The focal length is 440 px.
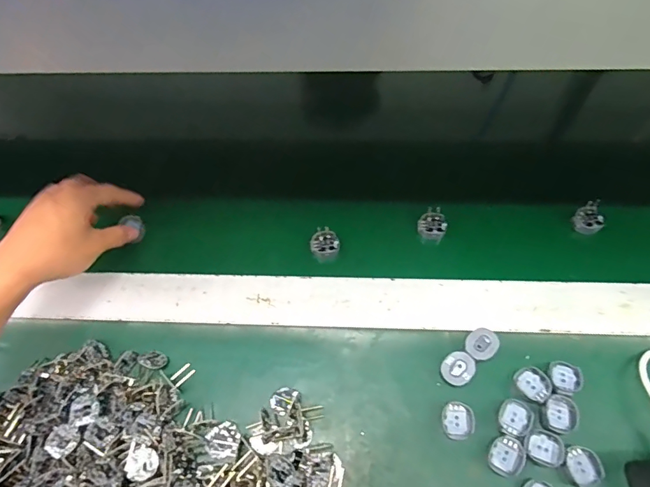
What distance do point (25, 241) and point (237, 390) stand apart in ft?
0.705

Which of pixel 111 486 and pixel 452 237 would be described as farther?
pixel 452 237

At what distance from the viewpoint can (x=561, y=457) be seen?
34.2 cm

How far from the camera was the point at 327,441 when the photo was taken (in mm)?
365

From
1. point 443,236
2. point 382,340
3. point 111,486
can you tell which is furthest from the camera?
point 443,236

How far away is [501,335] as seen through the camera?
1.301ft

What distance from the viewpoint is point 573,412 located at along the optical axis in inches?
13.97

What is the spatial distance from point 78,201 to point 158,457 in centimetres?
22.9

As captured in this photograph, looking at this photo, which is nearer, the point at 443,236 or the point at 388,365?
the point at 388,365

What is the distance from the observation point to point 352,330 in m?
0.410

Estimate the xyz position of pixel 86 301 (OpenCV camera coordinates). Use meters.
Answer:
(-0.233, 0.057, 0.432)

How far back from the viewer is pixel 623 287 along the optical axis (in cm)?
41.0

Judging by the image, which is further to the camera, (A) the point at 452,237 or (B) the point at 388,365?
(A) the point at 452,237

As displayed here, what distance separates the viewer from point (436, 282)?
16.58 inches

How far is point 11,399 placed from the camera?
394mm

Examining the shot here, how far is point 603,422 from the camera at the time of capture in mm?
361

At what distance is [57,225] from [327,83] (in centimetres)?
80.9

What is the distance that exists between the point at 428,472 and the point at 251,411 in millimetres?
153

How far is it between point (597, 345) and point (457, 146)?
70.0 centimetres

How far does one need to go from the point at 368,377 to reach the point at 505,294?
0.152m

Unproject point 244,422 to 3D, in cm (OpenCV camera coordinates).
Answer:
(-6.9, 15.3, 37.6)

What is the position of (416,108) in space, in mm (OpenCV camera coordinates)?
(211, -312, 1019)

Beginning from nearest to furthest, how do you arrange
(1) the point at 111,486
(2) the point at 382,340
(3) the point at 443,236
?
(1) the point at 111,486
(2) the point at 382,340
(3) the point at 443,236
